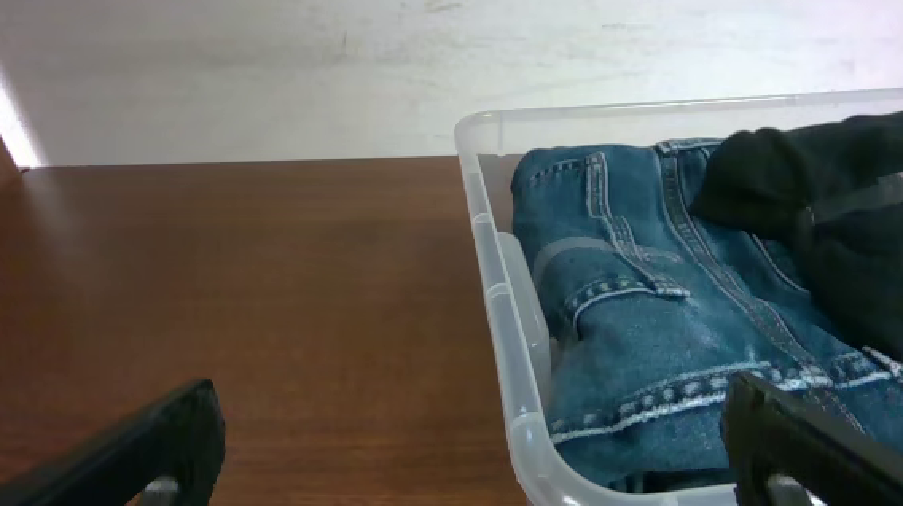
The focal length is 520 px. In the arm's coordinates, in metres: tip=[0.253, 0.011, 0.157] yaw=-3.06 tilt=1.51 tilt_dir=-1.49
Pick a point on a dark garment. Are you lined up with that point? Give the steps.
Dark garment: pixel (891, 258)
Going straight down, the gripper lands: below the image
Offset right in the image ~ 0.176 m
Offset up in the image ~ 0.116 m
Image right, in the arm's axes = (cos(yaw), sin(yaw)) = (cos(-3.06), sin(-3.06)) = (-0.997, -0.082)
Image up, in the arm's axes = (-sin(yaw), cos(yaw)) = (0.082, -0.997)
Move = offset right * image right + offset up * image up = 0.176 * (-0.997, -0.082) + 0.116 * (0.082, -0.997) = (-0.166, -0.130) m
Goal = tip + move = (0.253, 0.011) + (-0.166, -0.130) = (0.087, -0.119) m
Length of the move = sqrt((-0.166)**2 + (-0.130)**2) = 0.211 m
Lined up (within 0.02 m)? 0.211 >= 0.02, so no
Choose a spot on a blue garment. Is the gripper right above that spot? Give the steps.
Blue garment: pixel (677, 307)
Going straight down, the gripper lands: below the image
Offset right in the image ~ 0.080 m
Offset up in the image ~ 0.097 m
Image right, in the arm's axes = (cos(yaw), sin(yaw)) = (cos(-3.06), sin(-3.06)) = (-0.997, -0.082)
Image up, in the arm's axes = (-sin(yaw), cos(yaw)) = (0.082, -0.997)
Move = offset right * image right + offset up * image up = 0.080 * (-0.997, -0.082) + 0.097 * (0.082, -0.997) = (-0.072, -0.103) m
Goal = tip + move = (0.253, 0.011) + (-0.072, -0.103) = (0.181, -0.092) m
Length of the move = sqrt((-0.072)**2 + (-0.103)**2) = 0.126 m
Lined up (within 0.02 m)? 0.126 >= 0.02, so no
